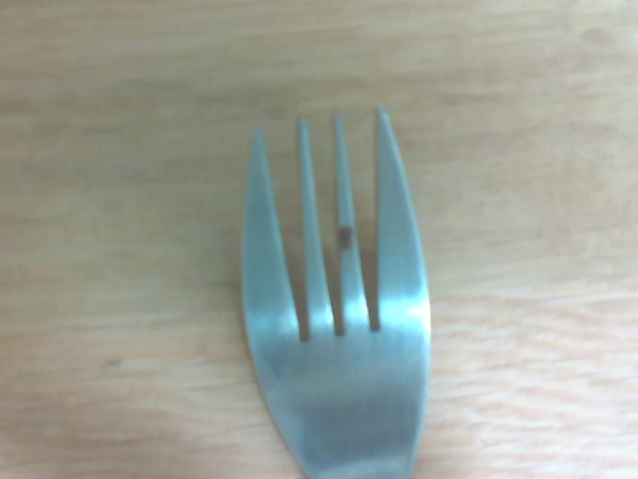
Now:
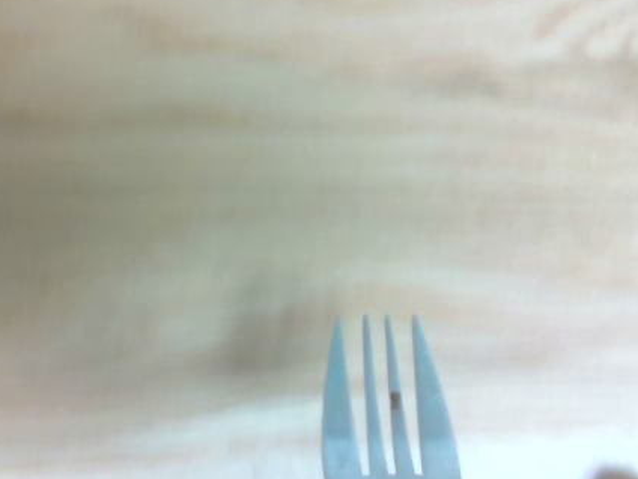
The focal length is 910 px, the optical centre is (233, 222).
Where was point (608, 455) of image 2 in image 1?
out of view
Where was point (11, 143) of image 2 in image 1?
out of view
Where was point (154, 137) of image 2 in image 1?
out of view
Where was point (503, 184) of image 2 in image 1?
out of view
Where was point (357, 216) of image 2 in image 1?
out of view
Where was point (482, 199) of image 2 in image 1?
out of view
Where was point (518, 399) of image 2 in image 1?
out of view
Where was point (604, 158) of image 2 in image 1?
out of view
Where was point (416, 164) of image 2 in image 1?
out of view
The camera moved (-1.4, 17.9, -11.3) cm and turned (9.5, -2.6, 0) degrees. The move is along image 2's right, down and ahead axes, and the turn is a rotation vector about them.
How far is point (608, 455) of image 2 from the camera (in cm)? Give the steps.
In image 1: out of view, so can't triangulate
Depth ≈ 24.4 cm
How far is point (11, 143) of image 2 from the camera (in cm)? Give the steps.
In image 1: out of view, so can't triangulate
Depth ≈ 24.1 cm
